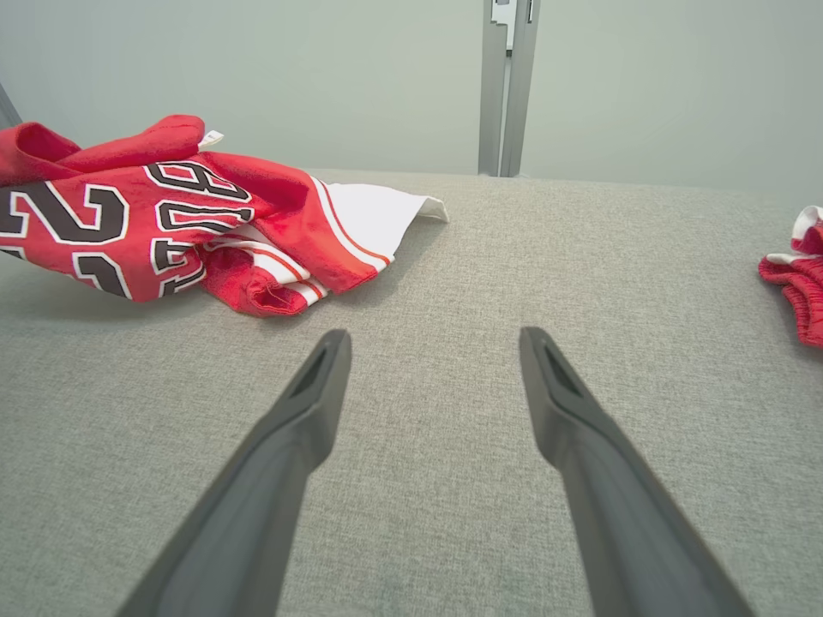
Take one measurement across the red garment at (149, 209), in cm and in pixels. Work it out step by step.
Real span ≈ 13.5 cm
Opposite edges: (120, 295), (183, 115)
Apparent span = sqrt((183 - 120)^2 + (295 - 115)^2) = 191 px
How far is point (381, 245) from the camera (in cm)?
29.8
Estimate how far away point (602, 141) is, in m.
0.688
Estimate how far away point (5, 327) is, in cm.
29.7
